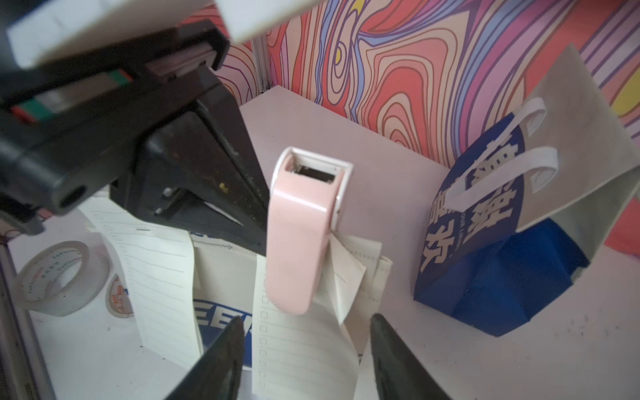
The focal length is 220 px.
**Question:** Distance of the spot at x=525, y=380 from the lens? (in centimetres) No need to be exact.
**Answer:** 29 cm

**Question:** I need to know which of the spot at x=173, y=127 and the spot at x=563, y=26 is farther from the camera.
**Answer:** the spot at x=563, y=26

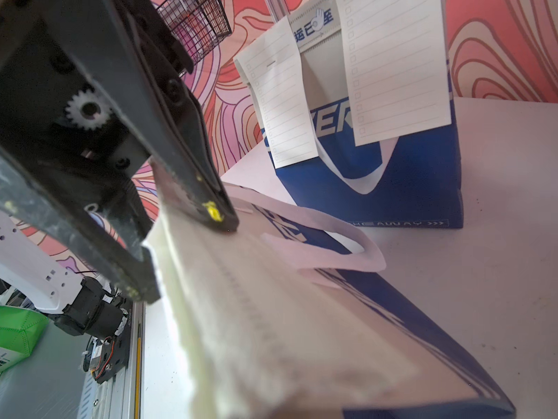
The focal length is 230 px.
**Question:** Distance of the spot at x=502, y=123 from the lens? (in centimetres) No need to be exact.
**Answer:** 38 cm

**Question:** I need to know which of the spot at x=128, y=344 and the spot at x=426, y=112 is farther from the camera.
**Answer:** the spot at x=128, y=344

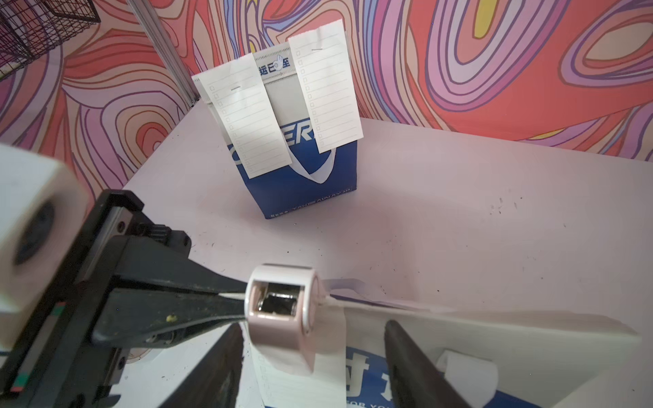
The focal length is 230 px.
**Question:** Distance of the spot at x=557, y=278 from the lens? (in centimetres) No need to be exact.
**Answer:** 36 cm

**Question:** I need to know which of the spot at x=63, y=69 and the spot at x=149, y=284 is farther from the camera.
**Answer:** the spot at x=63, y=69

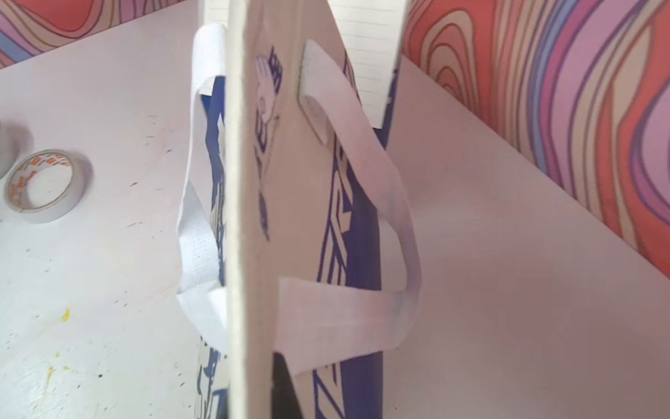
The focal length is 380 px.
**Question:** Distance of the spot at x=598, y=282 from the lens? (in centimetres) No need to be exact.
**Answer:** 50 cm

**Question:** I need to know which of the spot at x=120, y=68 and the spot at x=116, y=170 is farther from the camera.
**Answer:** the spot at x=120, y=68

